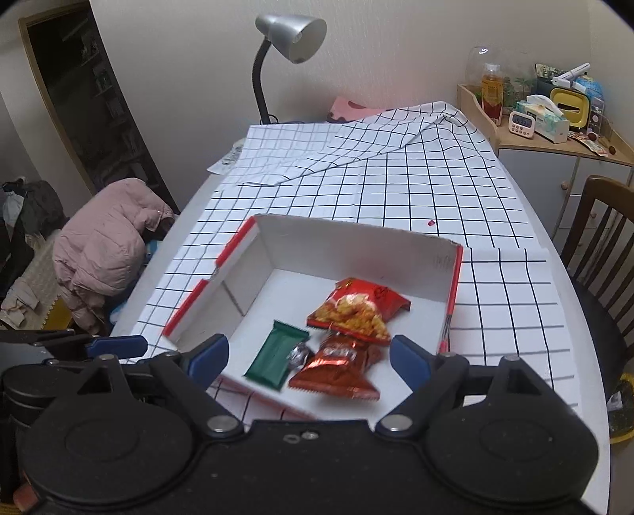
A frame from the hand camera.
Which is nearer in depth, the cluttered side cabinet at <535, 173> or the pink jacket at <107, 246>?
cluttered side cabinet
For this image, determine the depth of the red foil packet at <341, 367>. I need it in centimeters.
28.2
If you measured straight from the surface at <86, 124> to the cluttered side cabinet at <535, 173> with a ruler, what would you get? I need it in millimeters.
3787
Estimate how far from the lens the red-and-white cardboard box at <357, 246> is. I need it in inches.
14.7
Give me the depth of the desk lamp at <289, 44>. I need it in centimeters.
53.9
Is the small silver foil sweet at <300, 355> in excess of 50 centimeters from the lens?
No
